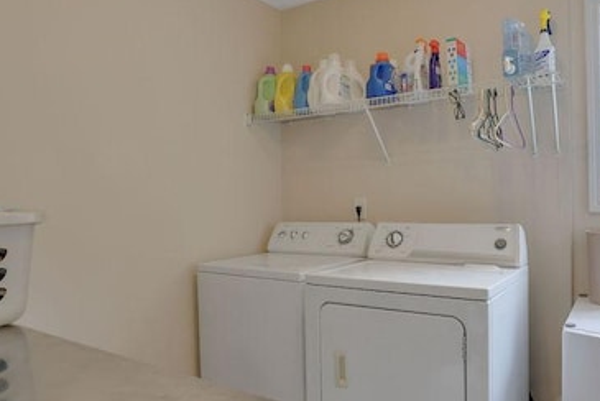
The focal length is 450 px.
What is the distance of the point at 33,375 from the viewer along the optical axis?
871 mm

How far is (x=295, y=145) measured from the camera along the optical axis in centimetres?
287

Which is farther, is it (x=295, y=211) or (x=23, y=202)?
(x=295, y=211)

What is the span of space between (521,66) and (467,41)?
43 centimetres

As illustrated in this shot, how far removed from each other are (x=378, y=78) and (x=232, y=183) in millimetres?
990

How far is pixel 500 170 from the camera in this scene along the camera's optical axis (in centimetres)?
211

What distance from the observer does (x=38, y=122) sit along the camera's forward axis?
1.84 m

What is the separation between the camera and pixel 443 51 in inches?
85.1

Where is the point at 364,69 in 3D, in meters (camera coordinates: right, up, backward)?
(0.38, 0.76, -2.59)

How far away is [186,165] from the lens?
235 centimetres

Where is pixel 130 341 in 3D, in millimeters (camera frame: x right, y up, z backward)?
(-725, -616, -2101)

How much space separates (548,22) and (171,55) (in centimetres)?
176

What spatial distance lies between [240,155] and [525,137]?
60.4 inches

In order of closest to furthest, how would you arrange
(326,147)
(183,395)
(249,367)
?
1. (183,395)
2. (249,367)
3. (326,147)

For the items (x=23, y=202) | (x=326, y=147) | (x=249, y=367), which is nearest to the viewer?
(x=23, y=202)

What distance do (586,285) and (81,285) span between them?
216 centimetres

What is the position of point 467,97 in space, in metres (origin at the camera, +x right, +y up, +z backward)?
(0.85, 0.52, -2.19)

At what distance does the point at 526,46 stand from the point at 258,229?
1743 mm

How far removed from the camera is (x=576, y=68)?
1.95 meters

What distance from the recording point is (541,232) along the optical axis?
1999 millimetres

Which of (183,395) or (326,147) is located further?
(326,147)

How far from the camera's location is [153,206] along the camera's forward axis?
2198 mm

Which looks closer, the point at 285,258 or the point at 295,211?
the point at 285,258
